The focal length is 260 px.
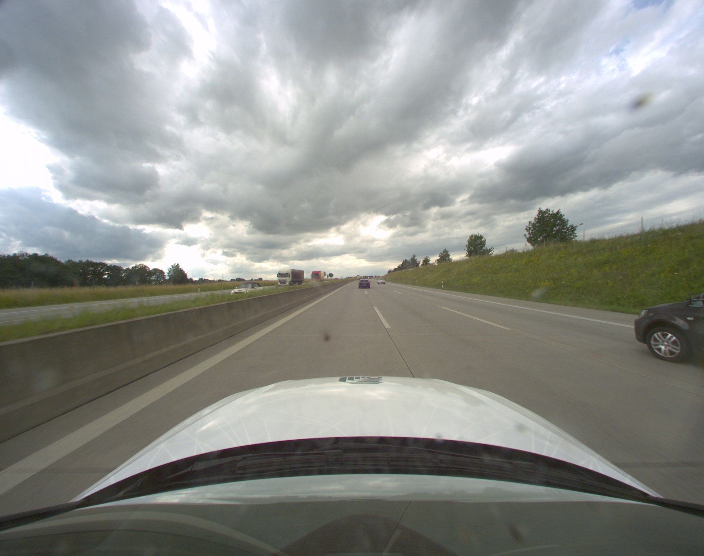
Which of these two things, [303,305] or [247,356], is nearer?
[247,356]

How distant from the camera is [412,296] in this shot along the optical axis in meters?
21.6

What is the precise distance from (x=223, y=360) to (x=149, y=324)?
137 cm

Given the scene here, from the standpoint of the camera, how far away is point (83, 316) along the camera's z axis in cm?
439

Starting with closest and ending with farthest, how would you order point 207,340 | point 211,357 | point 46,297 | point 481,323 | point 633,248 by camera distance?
1. point 211,357
2. point 207,340
3. point 481,323
4. point 633,248
5. point 46,297

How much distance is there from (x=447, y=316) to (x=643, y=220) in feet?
79.9

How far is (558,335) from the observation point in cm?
681

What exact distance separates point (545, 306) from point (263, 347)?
13899mm

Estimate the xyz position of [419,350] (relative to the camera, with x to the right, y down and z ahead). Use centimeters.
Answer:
(134, 155, 560)

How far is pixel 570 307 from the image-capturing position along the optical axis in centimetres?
1292

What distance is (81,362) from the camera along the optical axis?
3.34 meters

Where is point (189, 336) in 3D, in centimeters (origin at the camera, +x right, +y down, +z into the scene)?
(-348, 123, 547)

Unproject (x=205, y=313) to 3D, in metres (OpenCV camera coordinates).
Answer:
(-3.56, 0.87, 6.20)

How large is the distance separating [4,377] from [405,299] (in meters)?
17.7

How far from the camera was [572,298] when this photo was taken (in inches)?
698

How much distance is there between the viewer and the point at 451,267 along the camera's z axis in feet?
189

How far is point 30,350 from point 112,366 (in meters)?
1.01

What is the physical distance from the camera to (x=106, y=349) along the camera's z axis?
3700 mm

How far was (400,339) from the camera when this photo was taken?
21.2 ft

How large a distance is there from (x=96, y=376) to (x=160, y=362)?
1110 mm

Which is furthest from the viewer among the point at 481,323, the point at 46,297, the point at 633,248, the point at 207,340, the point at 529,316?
the point at 46,297

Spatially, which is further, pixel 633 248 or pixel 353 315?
pixel 633 248

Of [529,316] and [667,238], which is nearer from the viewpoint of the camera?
[529,316]
